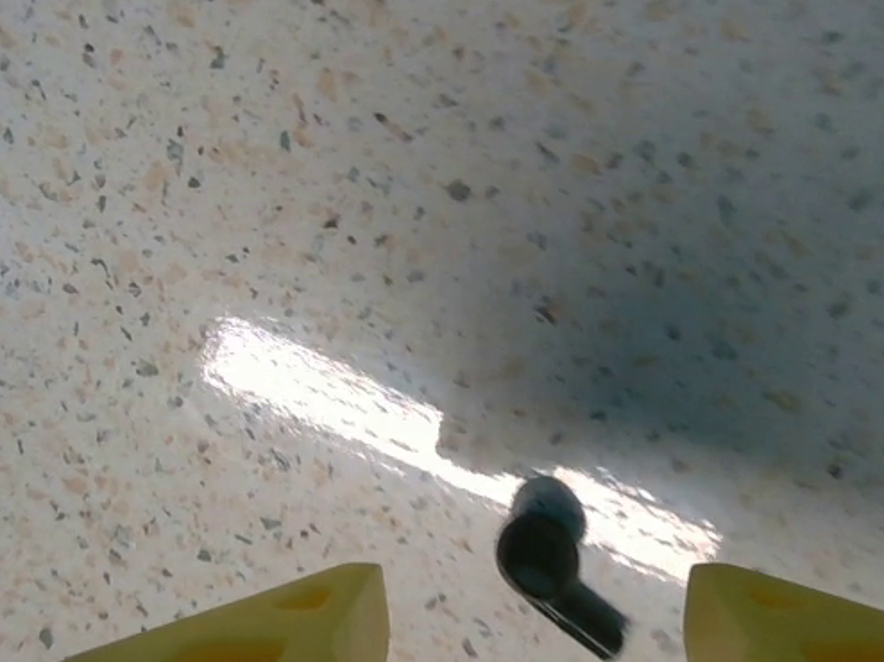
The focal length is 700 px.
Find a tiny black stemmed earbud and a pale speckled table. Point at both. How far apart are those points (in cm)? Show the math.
Tiny black stemmed earbud: pixel (550, 560), depth ≈ 11.4 cm
Pale speckled table: pixel (487, 170), depth ≈ 11.2 cm
Offset in the image plane ≈ 6.4 cm
Depth offset = 11.4 - 11.2 = 0.2 cm
Total distance = √(offset in the image plane² + depth offset²) = √(6.4² + 0.2²) = 6.4 cm
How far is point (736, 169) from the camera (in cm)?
10.5
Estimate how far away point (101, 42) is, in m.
0.12
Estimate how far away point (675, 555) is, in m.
0.12
